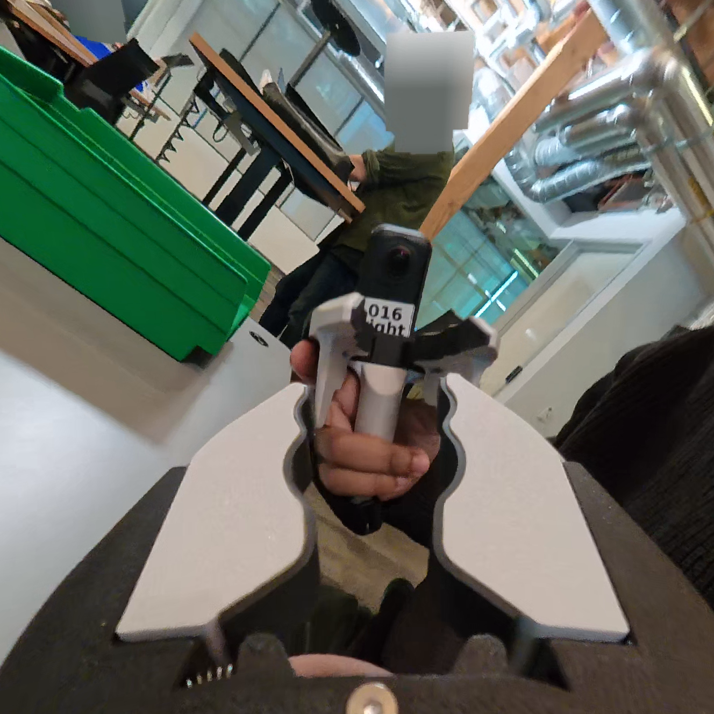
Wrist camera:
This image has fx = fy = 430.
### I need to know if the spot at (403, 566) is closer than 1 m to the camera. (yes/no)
No.

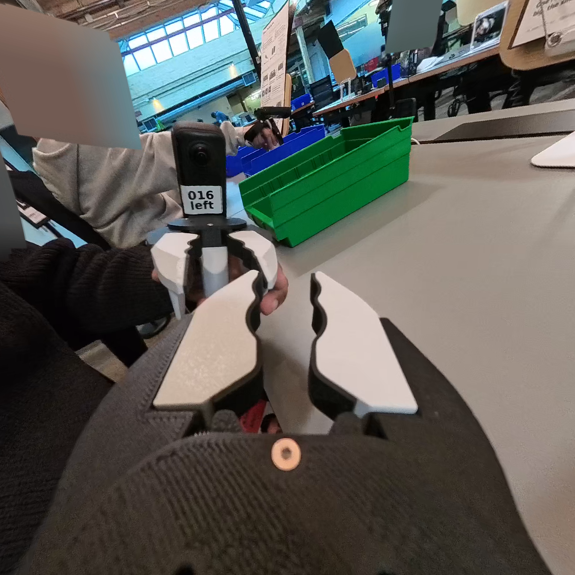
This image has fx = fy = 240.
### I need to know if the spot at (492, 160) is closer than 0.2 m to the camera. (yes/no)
No.

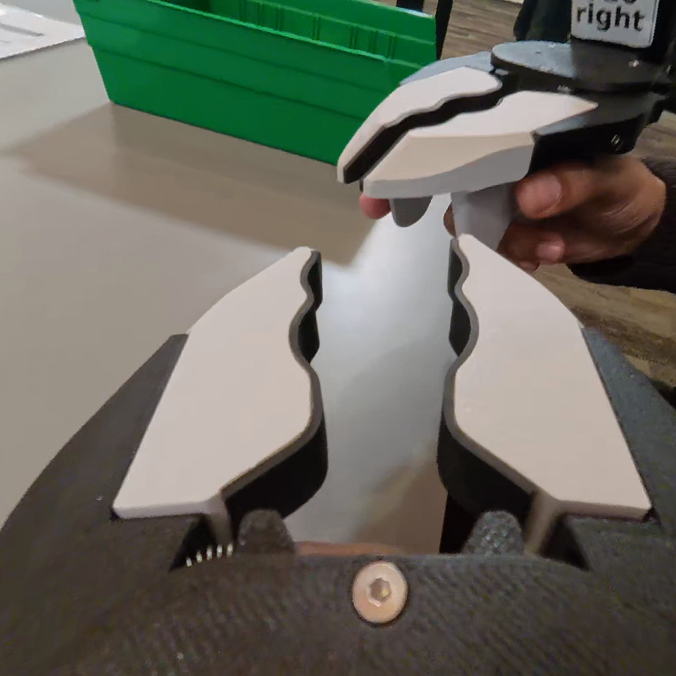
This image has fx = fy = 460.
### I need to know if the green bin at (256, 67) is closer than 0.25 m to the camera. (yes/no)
No.

